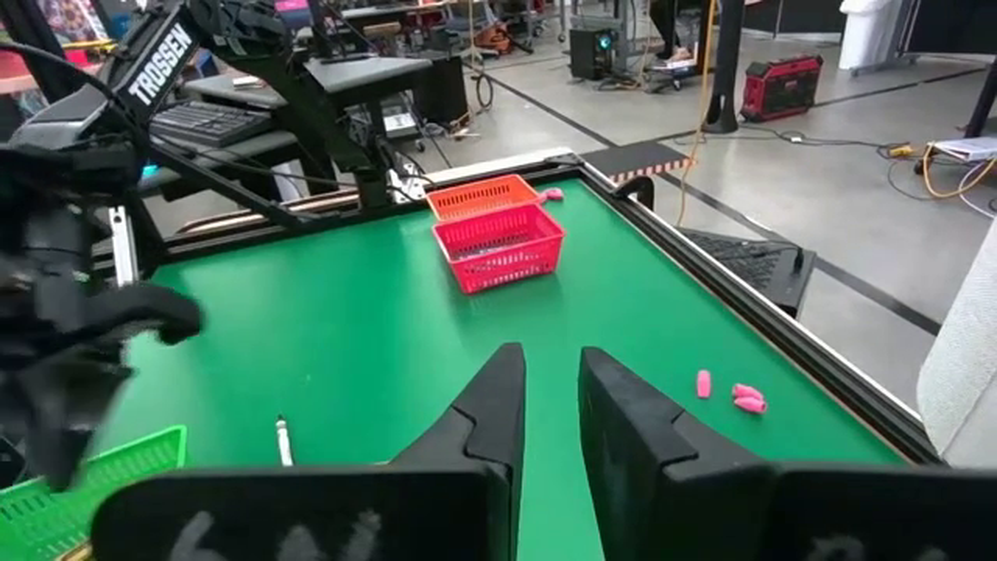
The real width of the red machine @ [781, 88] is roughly 0.5 m.
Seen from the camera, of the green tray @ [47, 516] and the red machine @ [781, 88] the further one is the red machine.
